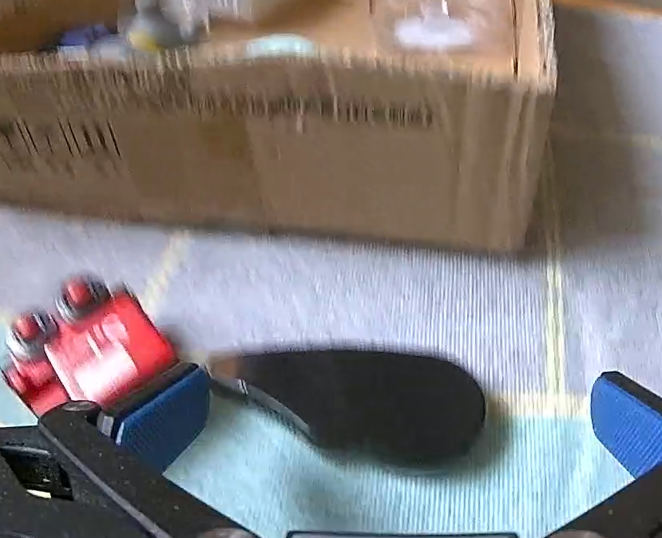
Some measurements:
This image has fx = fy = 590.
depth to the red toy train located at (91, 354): 17 cm.
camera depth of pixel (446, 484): 16 cm.
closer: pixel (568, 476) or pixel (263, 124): Pixel (568, 476).
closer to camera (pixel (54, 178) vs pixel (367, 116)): Pixel (367, 116).
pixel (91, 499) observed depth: 8 cm.
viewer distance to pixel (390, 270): 22 cm.
